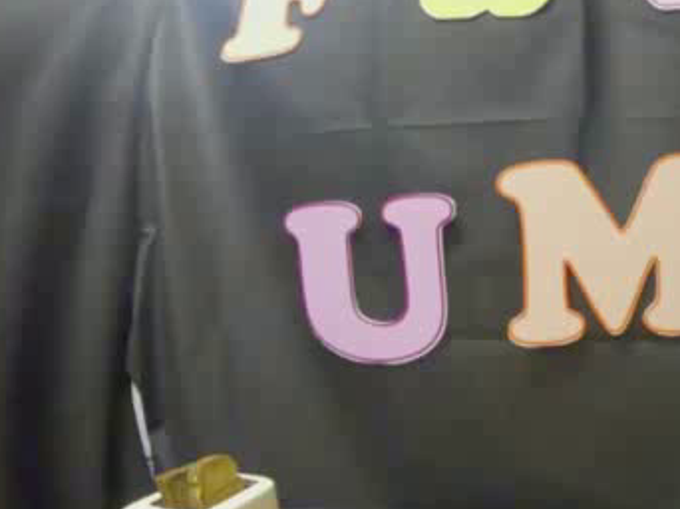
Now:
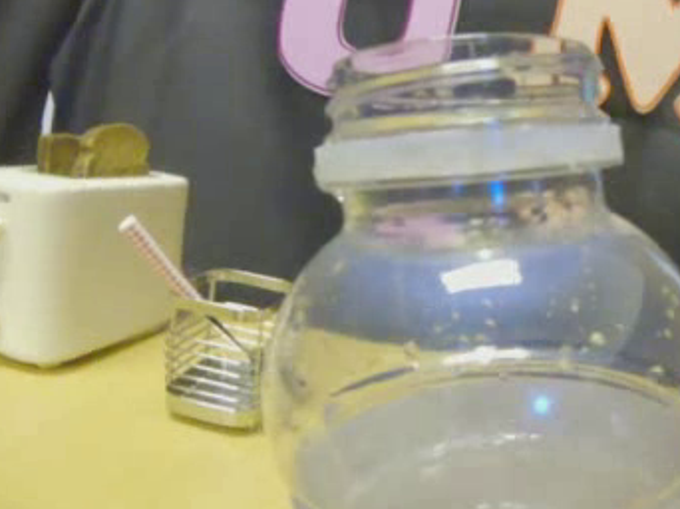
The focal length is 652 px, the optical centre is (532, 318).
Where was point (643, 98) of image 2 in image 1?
[614, 322]
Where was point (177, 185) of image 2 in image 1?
[268, 488]
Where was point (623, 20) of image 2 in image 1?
[581, 258]
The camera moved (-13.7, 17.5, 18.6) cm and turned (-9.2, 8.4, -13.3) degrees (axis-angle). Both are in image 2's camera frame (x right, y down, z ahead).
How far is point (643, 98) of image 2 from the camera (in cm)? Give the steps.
In image 1: (614, 322)
Lens distortion: too large to triangulate
Depth by eye ≈ 76.5 cm
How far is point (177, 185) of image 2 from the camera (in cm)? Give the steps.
In image 1: (268, 488)
Lens distortion: too large to triangulate
Depth by eye ≈ 53.4 cm
